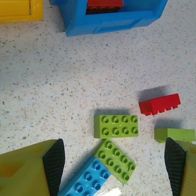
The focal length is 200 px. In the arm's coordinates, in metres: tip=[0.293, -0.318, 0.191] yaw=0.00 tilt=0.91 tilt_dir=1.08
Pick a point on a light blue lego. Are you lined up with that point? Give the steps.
Light blue lego: at (83, 183)
Where the gripper would land if it went straight down: (41, 141)
Error right in the image ≈ 0.050 m
Error up in the image ≈ -0.048 m
Image right, in the arm's axes = (cos(yaw), sin(yaw)) = (cos(0.00), sin(0.00)) = (1.000, 0.000)
Image up, in the arm's axes = (-sin(yaw), cos(yaw)) = (0.000, 1.000)
Move = error right × image right + error up × image up = 0.050 × (1.000, 0.000) + (-0.048) × (0.000, 1.000) = (0.050, -0.048) m
Goal = tip + move = (0.293, -0.318) + (0.050, -0.048) = (0.343, -0.366) m
Length of the move = √(0.050² + (-0.048)²) = 0.069 m
Lined up (within 0.02 m)? 0.069 ≥ 0.02, so no
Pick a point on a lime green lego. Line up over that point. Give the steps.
Lime green lego: at (114, 160)
Where the gripper would land if it went straight down: (41, 141)
Error right in the image ≈ 0.099 m
Error up in the image ≈ -0.025 m
Image right, in the arm's axes = (cos(yaw), sin(yaw)) = (cos(0.00), sin(0.00)) = (1.000, 0.000)
Image up, in the arm's axes = (-sin(yaw), cos(yaw)) = (0.000, 1.000)
Move = error right × image right + error up × image up = 0.099 × (1.000, 0.000) + (-0.025) × (0.000, 1.000) = (0.099, -0.025) m
Goal = tip + move = (0.293, -0.318) + (0.099, -0.025) = (0.392, -0.343) m
Length of the move = √(0.099² + (-0.025)²) = 0.102 m
Lined up to begin with (within 0.02 m)? 0.102 ≥ 0.02, so no
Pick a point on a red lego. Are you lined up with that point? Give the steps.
Red lego: at (159, 104)
Where the gripper would land if it went straight down: (41, 141)
Error right in the image ≈ 0.165 m
Error up in the image ≈ 0.056 m
Image right, in the arm's axes = (cos(yaw), sin(yaw)) = (cos(0.00), sin(0.00)) = (1.000, 0.000)
Image up, in the arm's axes = (-sin(yaw), cos(yaw)) = (0.000, 1.000)
Move = error right × image right + error up × image up = 0.165 × (1.000, 0.000) + 0.056 × (0.000, 1.000) = (0.165, 0.056) m
Goal = tip + move = (0.293, -0.318) + (0.165, 0.056) = (0.458, -0.262) m
Length of the move = √(0.165² + 0.056²) = 0.174 m
Lined up (within 0.02 m)? 0.174 ≥ 0.02, so no
